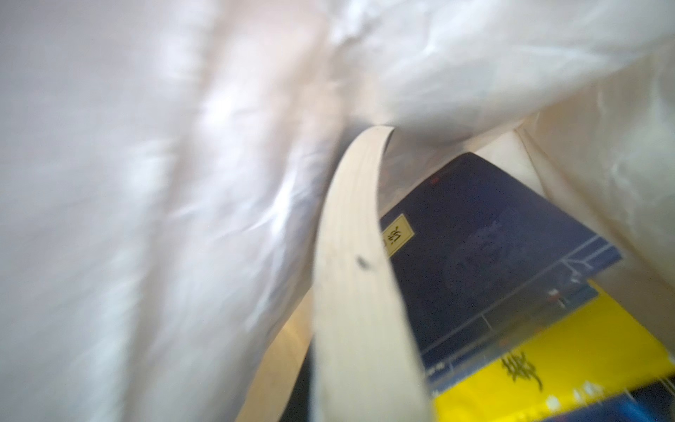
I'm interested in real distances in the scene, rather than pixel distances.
Between the spot at (486, 34) and the spot at (569, 277), what's the distance? -> 0.124 m.
The spot at (367, 72) vs the spot at (528, 383), which is nearer the lens? -> The spot at (367, 72).
What's the depth to the spot at (569, 277)? -> 0.119 m.
Please compare the spot at (348, 381) and the spot at (582, 367) and say which is nearer to the camera. -> The spot at (348, 381).
Estimate depth: the spot at (486, 34). -> 0.059 m.
